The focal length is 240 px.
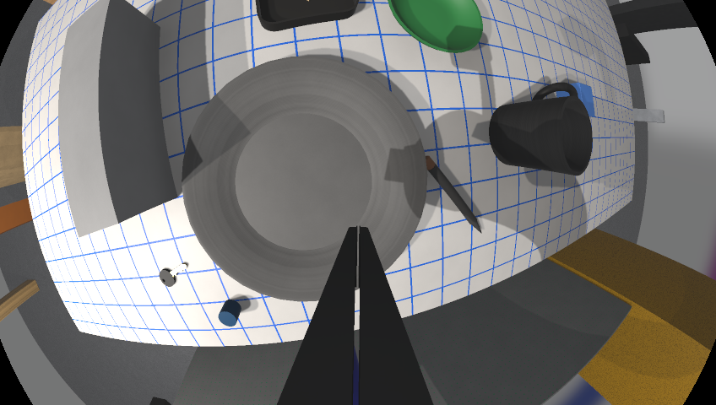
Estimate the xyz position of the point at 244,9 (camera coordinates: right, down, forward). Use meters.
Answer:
(-0.107, -0.181, 0.154)

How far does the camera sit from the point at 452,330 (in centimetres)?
58.5

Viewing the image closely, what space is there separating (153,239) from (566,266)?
118.3 centimetres

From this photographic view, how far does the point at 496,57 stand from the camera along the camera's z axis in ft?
0.680

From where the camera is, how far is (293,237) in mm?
206

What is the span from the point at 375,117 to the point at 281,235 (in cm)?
13.0

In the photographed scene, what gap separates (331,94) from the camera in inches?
7.04

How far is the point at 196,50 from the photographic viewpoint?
154 millimetres

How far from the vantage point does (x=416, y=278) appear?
0.244m

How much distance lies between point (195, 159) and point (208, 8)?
0.155 metres

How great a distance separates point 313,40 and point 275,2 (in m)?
0.058

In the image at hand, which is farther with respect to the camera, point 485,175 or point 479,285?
point 479,285

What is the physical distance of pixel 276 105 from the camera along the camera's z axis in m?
0.176

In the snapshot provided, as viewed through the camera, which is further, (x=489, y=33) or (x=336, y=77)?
(x=489, y=33)

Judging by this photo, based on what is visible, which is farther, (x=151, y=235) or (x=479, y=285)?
(x=479, y=285)

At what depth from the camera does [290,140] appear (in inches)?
7.41

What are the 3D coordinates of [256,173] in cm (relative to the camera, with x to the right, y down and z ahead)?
(-8.6, -2.5, 18.8)
